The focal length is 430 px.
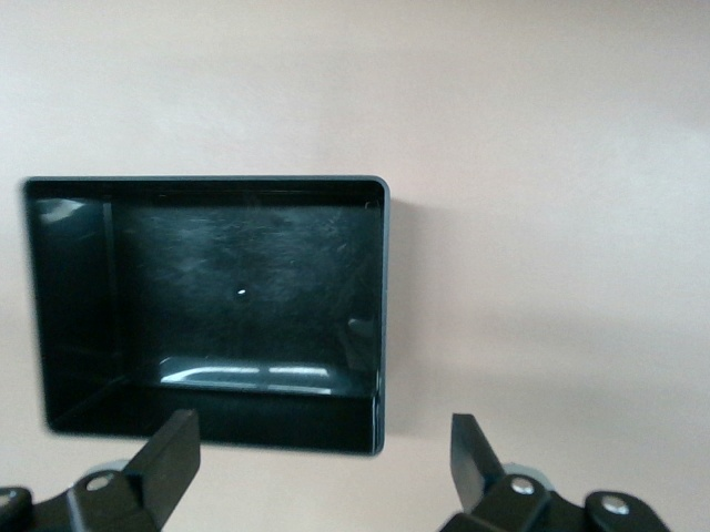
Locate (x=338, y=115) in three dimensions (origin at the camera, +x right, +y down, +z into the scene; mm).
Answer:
(-19, -154, 434)

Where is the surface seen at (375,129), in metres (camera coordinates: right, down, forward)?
(0.018, -0.140, 0.433)

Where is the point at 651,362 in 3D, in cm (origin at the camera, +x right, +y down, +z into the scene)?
(29.9, 9.7, 43.3)

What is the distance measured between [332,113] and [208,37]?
0.151 m

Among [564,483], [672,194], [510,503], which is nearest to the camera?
[510,503]

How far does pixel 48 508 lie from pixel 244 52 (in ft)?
1.427

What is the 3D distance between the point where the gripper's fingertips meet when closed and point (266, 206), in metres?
0.299

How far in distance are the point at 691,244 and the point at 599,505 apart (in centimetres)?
42.6

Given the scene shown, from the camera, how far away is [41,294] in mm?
384

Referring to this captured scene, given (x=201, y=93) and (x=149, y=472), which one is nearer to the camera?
(x=149, y=472)

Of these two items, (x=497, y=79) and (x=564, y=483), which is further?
(x=564, y=483)

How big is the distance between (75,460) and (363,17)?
60.2cm

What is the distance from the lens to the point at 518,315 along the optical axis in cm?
44.0

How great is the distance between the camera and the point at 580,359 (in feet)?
1.442

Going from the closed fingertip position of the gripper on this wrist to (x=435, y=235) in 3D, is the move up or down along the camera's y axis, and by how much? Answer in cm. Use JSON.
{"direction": "up", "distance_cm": 9.3}

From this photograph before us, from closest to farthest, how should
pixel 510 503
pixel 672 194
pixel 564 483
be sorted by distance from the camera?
pixel 510 503, pixel 672 194, pixel 564 483

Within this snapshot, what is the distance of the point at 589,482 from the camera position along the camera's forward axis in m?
0.454

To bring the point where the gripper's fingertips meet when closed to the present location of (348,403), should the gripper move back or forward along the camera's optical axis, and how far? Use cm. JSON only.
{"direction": "forward", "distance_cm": 27.3}

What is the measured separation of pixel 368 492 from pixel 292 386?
15.5 centimetres

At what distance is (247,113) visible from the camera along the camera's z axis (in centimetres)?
44.4

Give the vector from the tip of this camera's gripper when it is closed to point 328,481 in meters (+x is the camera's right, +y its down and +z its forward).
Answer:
(-0.022, 0.184, 0.322)

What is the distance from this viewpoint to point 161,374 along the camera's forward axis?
1.533ft

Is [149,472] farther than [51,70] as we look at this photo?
No

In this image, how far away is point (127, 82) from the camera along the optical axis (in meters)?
0.452

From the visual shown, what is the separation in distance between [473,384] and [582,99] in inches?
11.97

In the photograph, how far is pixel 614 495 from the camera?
0.321 feet

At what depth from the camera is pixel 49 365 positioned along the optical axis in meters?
0.390
